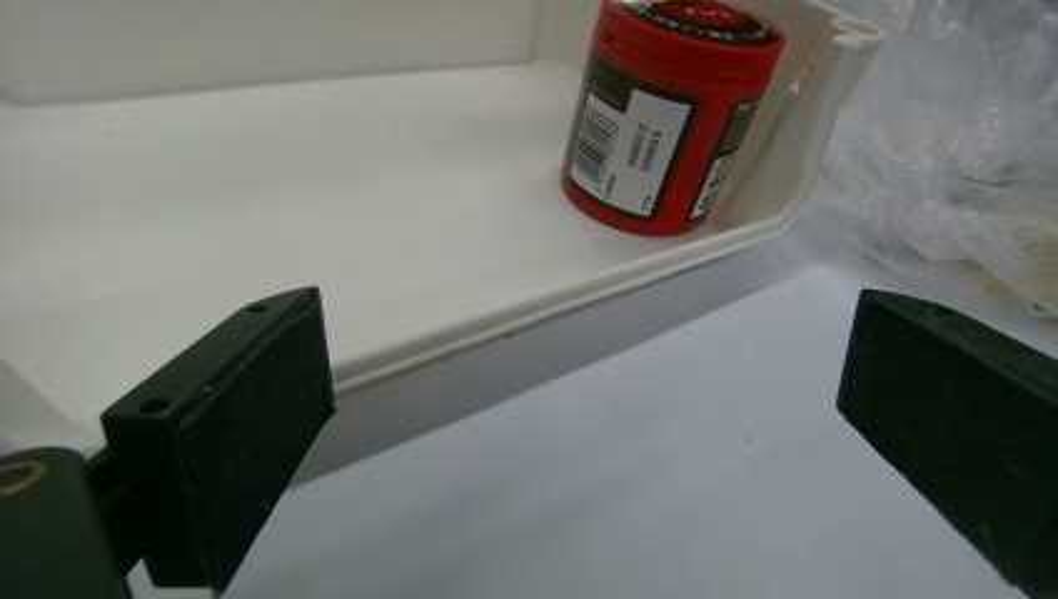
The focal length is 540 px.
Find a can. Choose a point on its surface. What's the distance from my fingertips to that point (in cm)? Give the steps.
Where the fingertips would meet: at (575, 335), depth ≈ 11.4 cm
Can: at (684, 53), depth ≈ 16.9 cm
Ahead = object depth − fingertip depth = 16.9 − 11.4 = 5.5 cm
Right of the fingertips ≈ 3.9 cm
Down from the fingertips ≈ -8.4 cm
Distance = √(ahead² + right² + down²) = √(5.5² + 3.9² + (-8.4)²) = 10.8 cm
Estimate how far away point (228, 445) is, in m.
0.067
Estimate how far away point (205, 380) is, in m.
0.065
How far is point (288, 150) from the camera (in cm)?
22.0
